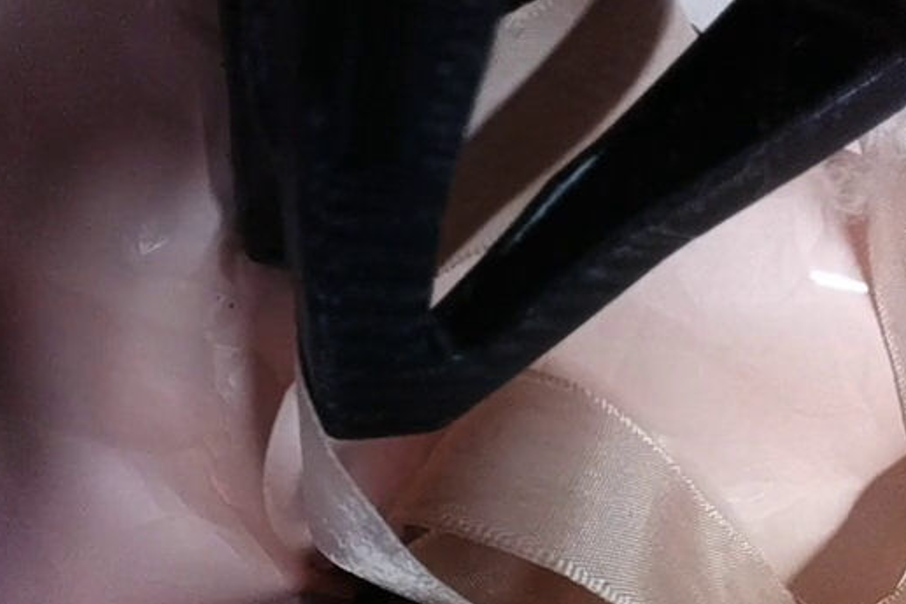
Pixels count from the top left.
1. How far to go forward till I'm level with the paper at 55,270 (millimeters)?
13
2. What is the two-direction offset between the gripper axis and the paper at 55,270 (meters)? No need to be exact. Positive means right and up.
-0.07, 0.05
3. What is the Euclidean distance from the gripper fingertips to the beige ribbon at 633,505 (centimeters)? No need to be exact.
3
